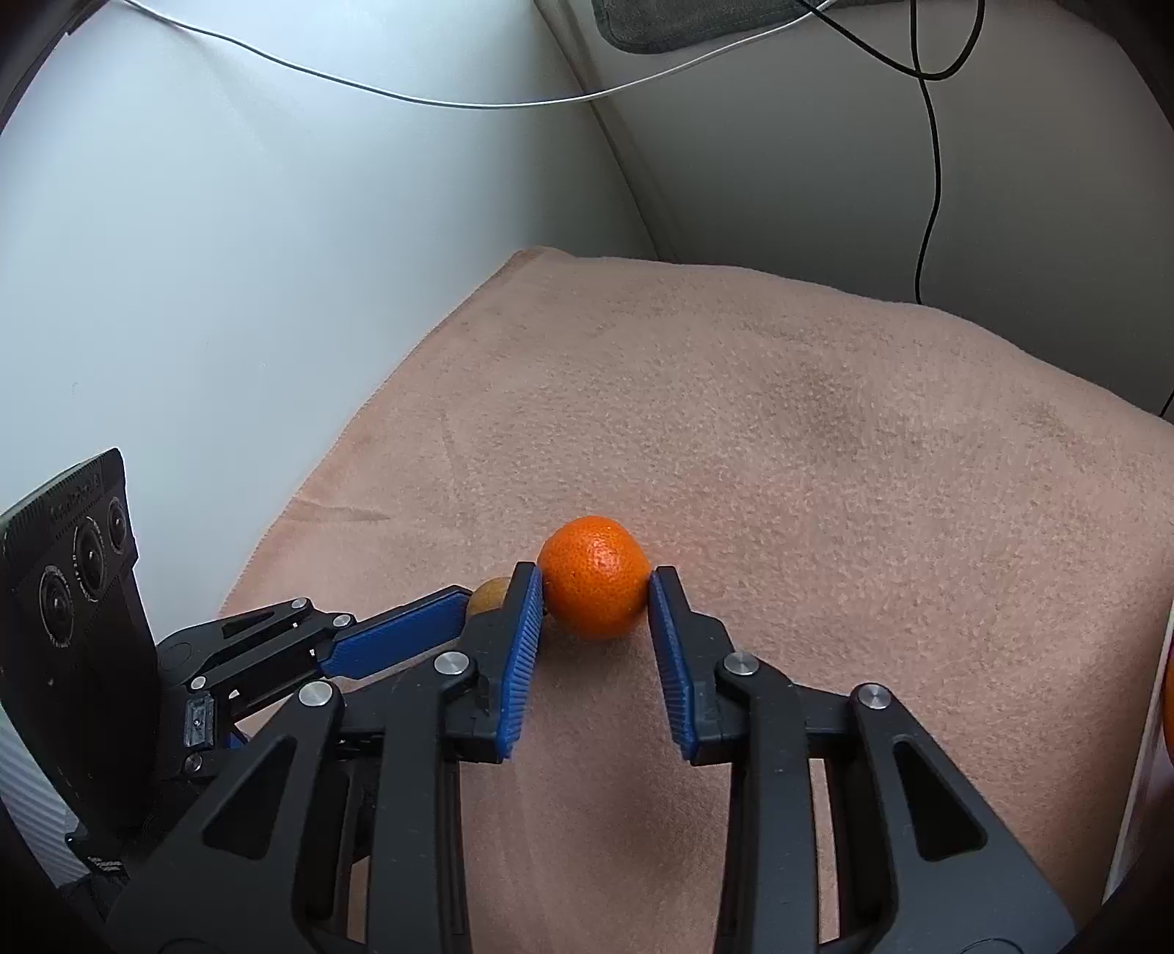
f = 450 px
What gripper opening do I need for the little orange at (593, 564)?
Answer: 3.3 centimeters.
How far away from the viewer does the little orange at (593, 564) sit?
Answer: 11.6 centimeters.
